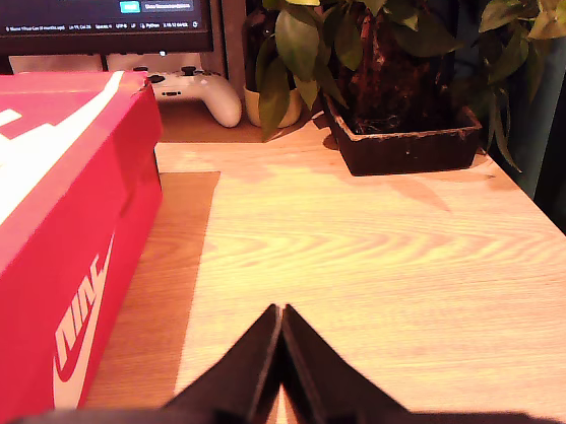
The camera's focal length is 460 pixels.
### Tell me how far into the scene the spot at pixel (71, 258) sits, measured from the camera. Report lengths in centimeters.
Approximately 21.4 centimeters.

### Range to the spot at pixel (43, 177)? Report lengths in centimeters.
The spot at pixel (43, 177) sits about 22.2 centimeters away.

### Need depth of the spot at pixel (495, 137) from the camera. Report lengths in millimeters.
Looks like 462 millimeters.

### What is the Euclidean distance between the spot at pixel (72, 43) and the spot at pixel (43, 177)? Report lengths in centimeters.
Roughly 23.8 centimeters.

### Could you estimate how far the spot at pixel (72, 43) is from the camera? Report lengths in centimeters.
Roughly 40.7 centimeters.

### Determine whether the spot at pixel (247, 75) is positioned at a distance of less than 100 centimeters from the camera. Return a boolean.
true

